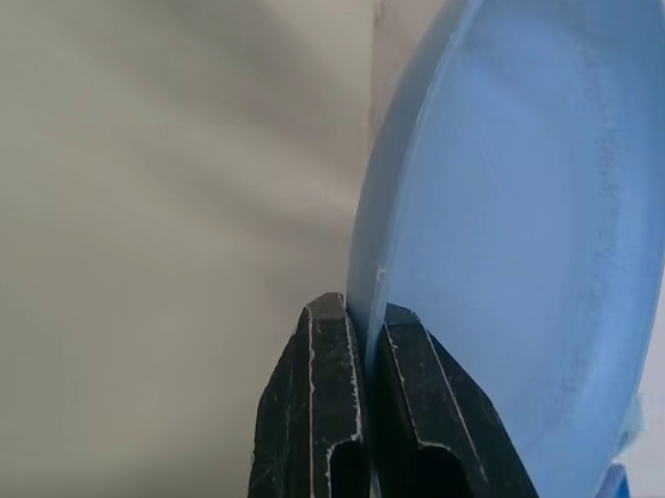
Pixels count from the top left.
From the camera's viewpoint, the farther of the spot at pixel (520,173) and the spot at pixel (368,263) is the spot at pixel (520,173).
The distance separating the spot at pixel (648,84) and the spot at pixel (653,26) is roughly 0.02 m.
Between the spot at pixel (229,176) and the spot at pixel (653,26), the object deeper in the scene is the spot at pixel (229,176).
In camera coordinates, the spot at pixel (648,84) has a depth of 0.17 m.
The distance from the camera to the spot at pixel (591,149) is 0.17 m.
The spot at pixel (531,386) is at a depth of 0.17 m.
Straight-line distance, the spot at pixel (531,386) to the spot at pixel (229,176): 0.14 m.
